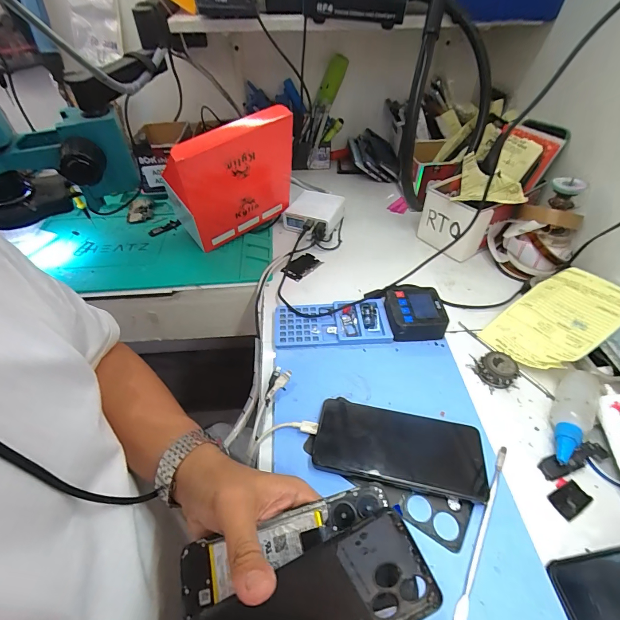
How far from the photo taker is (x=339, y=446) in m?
0.341

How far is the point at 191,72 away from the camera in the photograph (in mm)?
658

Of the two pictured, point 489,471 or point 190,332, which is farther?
point 190,332

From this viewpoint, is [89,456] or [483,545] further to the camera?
[483,545]

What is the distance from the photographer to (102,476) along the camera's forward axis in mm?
269

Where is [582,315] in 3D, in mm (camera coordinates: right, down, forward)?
(331, 7, 419)

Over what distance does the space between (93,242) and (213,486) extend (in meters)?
0.535

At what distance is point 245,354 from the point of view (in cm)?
130.2

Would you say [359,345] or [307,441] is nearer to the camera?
[307,441]

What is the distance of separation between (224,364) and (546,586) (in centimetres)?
116.7

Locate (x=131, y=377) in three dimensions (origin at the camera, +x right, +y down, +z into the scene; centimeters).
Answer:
(-19.3, 7.3, 37.2)

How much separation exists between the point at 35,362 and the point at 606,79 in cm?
71.2

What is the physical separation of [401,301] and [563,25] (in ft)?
1.684

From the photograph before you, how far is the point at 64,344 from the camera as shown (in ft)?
0.822

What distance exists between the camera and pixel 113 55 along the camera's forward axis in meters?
0.710

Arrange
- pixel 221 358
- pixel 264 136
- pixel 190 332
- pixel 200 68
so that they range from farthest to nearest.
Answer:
1. pixel 221 358
2. pixel 200 68
3. pixel 190 332
4. pixel 264 136

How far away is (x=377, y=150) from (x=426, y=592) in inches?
32.29

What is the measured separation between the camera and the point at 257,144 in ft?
1.790

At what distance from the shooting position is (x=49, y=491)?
222mm

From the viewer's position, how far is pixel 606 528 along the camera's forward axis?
0.309m

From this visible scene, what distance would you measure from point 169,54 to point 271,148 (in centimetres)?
26.3

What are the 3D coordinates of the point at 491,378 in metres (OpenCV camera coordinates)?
(0.210, 0.079, 0.399)

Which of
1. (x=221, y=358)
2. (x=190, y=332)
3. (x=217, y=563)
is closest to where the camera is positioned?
(x=217, y=563)
